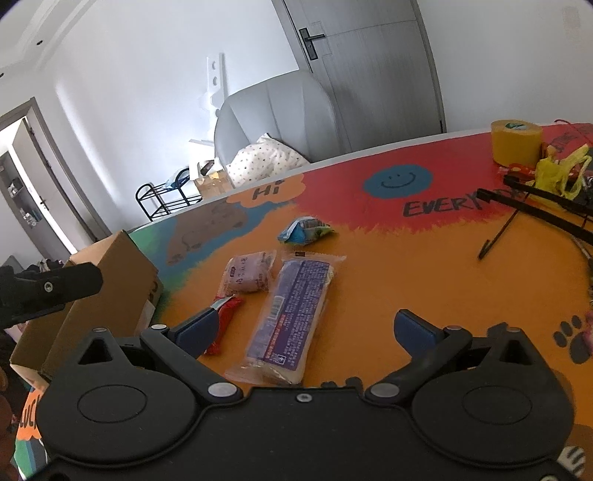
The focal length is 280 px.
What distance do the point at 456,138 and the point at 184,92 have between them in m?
1.937

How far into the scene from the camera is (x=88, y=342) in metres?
0.065

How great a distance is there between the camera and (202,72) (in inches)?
61.71

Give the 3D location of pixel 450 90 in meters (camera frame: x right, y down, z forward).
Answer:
(0.876, -0.927, 1.308)

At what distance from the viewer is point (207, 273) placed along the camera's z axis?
33.4cm

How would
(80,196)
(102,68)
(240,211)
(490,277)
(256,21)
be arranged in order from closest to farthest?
(490,277) → (240,211) → (256,21) → (102,68) → (80,196)

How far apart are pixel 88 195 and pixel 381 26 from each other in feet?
9.828

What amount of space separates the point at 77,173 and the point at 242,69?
201.1 centimetres

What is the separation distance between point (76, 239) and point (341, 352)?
3.567 meters

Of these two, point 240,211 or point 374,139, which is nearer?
point 240,211

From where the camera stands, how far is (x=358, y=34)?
1.345 metres

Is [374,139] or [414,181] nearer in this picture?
[414,181]

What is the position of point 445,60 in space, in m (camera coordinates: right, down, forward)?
(0.814, -1.064, 1.182)

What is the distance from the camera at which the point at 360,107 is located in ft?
5.473

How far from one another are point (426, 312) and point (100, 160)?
2.938 m

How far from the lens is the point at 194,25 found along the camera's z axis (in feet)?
4.367

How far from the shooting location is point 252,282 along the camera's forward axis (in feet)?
0.860

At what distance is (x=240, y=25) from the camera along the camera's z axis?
4.422ft

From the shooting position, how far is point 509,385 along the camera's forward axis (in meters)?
0.047

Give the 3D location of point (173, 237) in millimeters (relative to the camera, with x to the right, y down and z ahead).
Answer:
(-235, -13, 460)

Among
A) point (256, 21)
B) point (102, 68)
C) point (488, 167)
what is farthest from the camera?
point (102, 68)

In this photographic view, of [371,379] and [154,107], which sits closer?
[371,379]

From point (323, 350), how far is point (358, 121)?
182.6cm
